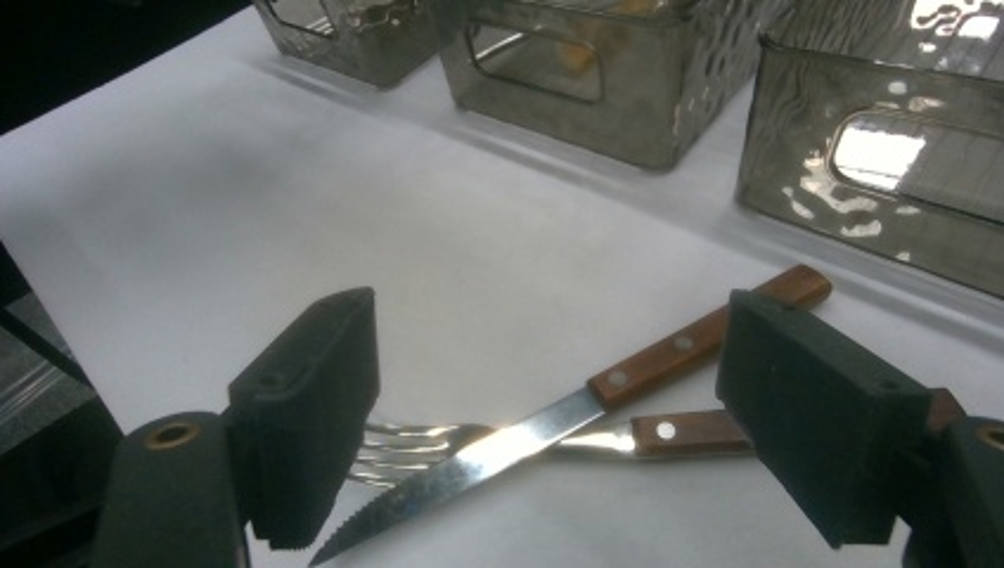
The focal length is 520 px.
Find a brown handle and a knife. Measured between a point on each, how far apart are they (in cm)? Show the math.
Brown handle: at (694, 431), depth ≈ 16.4 cm
Knife: at (673, 356), depth ≈ 18.1 cm
Difference in the image plane ≈ 2.2 cm
Depth difference = 18.1 − 16.4 = 1.7 cm
Straight-line distance = √(difference in the image plane² + depth difference²) = √(2.2² + 1.7²) = 2.8 cm
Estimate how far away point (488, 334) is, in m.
0.215
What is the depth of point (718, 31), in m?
0.223
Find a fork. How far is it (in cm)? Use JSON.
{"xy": [403, 450], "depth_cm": 18.8}
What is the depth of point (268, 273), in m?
0.264
